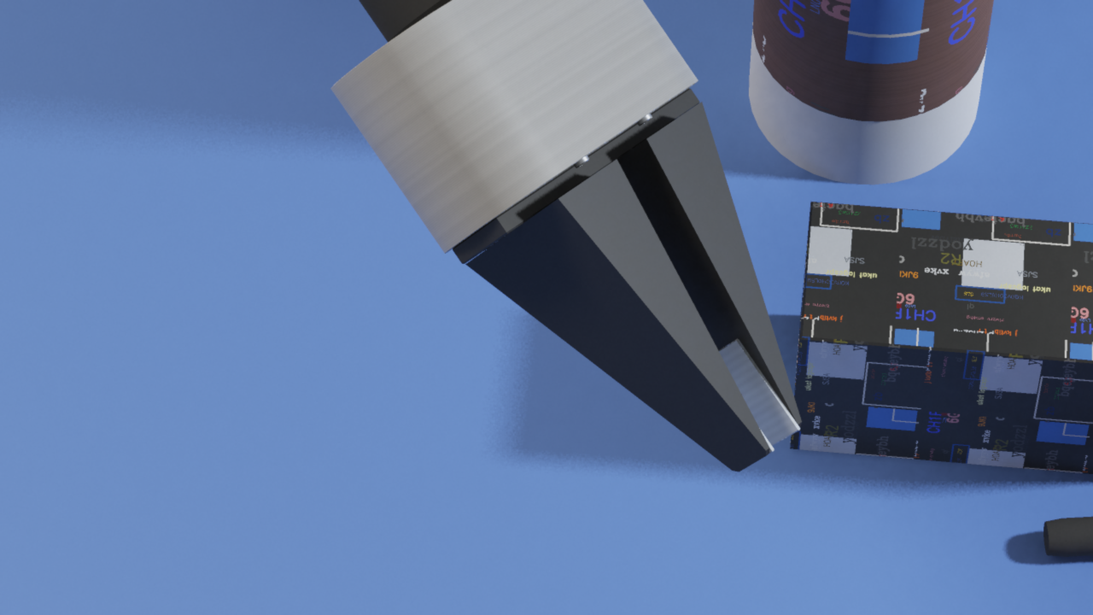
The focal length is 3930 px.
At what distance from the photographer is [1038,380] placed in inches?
53.59

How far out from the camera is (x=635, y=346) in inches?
46.66

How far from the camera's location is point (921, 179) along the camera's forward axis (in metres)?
1.48

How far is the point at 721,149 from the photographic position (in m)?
1.49

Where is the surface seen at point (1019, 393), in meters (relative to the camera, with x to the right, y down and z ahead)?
(0.165, 0.030, 1.369)

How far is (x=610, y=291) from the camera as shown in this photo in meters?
1.18

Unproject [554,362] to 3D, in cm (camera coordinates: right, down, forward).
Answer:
(0.3, 2.0, 143.6)

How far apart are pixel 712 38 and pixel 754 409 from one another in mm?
337

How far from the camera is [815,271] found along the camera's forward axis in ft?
4.49

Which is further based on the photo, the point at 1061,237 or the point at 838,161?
the point at 838,161

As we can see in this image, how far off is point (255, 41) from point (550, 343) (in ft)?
0.59

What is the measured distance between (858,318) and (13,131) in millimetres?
347

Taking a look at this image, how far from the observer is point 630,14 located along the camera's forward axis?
1208 mm

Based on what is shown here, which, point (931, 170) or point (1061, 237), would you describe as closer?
point (1061, 237)

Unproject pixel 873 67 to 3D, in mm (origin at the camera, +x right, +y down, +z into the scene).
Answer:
(118, -87, 1420)

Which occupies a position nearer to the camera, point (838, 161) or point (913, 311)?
point (913, 311)

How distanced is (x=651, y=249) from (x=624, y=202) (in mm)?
16

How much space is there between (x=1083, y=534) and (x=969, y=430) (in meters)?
0.05

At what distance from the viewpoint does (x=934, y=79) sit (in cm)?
143.4

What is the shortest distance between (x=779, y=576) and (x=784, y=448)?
0.05 meters

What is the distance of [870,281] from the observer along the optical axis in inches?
53.83
